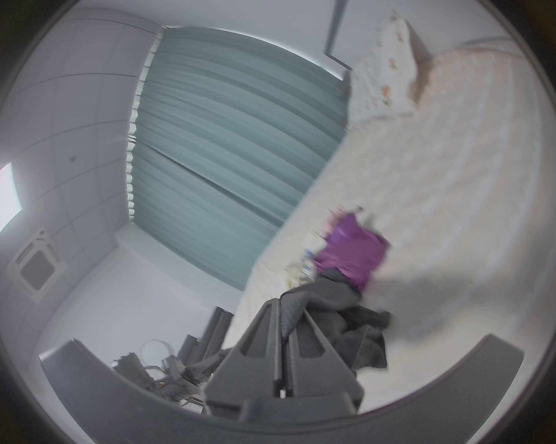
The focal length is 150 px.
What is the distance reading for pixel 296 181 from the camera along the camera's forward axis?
150.8 centimetres

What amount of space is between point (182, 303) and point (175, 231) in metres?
1.270

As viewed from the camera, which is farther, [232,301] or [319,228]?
[232,301]

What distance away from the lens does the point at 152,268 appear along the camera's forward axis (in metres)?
2.125

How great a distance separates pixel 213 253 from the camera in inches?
88.52

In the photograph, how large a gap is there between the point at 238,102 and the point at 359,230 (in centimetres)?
155.9

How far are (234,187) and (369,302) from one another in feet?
5.396

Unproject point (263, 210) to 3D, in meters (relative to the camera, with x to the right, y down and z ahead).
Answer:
(-0.159, -0.136, 1.729)

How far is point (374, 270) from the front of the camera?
0.871 ft

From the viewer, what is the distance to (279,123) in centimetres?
124.8

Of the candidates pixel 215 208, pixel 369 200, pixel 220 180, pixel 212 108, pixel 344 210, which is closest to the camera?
pixel 369 200

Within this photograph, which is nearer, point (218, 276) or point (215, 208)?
point (215, 208)

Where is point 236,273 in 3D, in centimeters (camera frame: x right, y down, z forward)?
(-68.2, 85.0, 238.2)

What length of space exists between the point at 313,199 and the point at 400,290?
78.2 centimetres

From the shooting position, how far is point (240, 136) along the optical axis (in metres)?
1.349

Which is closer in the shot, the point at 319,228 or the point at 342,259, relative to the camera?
the point at 342,259

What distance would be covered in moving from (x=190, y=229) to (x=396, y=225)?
2416 millimetres

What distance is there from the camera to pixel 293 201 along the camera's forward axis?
162.3 centimetres

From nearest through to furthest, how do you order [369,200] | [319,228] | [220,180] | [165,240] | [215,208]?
[369,200], [319,228], [220,180], [215,208], [165,240]

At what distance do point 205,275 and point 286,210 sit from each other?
1987mm

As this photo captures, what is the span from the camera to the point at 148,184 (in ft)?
5.929

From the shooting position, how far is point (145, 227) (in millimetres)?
2284

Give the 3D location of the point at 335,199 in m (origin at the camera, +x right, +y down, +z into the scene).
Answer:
(0.251, -0.099, 0.620)
